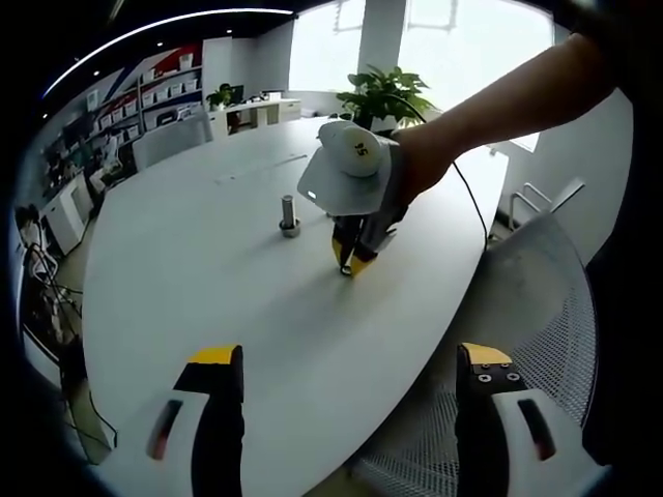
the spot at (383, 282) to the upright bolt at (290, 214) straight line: 17 cm.
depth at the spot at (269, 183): 48 cm.
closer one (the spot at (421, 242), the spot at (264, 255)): The spot at (264, 255).
